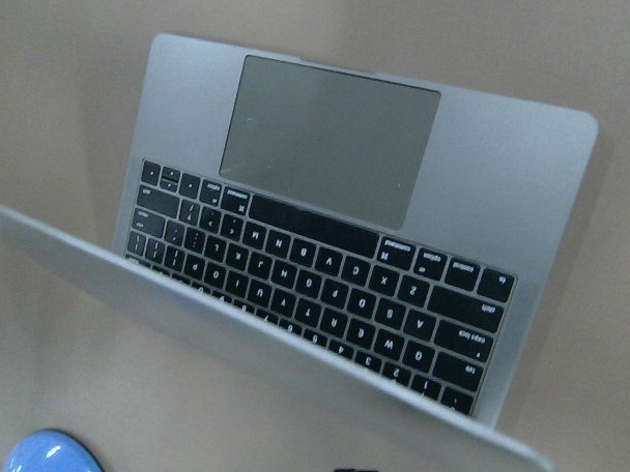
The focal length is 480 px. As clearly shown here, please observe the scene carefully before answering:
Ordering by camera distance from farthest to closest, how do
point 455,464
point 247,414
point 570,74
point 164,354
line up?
point 164,354, point 247,414, point 455,464, point 570,74

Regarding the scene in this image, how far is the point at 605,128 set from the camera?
0.833 ft

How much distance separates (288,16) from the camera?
32.2 centimetres

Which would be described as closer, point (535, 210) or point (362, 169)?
point (535, 210)

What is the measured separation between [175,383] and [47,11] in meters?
0.333

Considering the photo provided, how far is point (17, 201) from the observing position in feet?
1.437

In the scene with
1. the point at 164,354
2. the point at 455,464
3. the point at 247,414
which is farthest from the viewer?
the point at 164,354

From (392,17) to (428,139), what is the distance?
8.1 cm

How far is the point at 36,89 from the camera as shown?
0.420 meters

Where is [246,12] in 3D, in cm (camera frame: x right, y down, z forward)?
(-4.8, -15.6, 33.5)

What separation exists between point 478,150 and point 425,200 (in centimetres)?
4.1

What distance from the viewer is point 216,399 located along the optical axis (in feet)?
1.190

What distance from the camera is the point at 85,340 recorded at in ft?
1.357

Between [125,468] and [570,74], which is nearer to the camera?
[570,74]

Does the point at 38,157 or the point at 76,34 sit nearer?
the point at 76,34

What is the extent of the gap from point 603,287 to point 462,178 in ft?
0.313

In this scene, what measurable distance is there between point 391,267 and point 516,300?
2.89 inches

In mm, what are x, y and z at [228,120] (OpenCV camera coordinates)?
(-61, -81, 336)

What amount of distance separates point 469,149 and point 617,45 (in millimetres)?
89

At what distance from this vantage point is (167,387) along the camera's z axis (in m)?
0.381

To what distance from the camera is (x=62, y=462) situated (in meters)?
0.419

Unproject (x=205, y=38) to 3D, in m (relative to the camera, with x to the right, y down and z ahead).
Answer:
(-0.080, -0.144, 0.349)

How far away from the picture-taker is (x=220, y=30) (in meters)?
0.343
